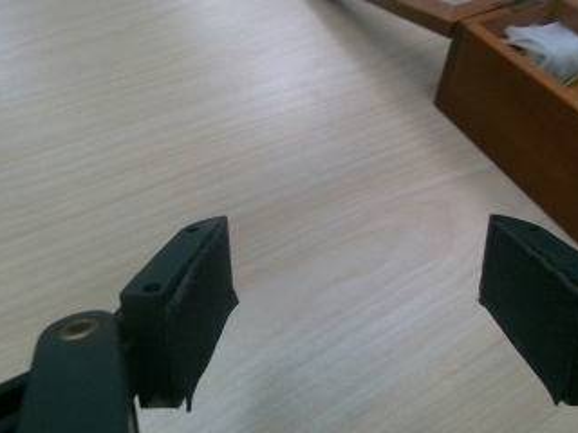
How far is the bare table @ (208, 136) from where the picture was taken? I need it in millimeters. 216
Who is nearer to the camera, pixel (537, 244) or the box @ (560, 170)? pixel (537, 244)
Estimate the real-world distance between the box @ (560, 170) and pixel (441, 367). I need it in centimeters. 9.9
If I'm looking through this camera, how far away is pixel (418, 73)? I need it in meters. 0.241
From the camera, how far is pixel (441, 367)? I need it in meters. 0.142
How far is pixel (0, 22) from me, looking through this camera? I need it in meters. 0.289
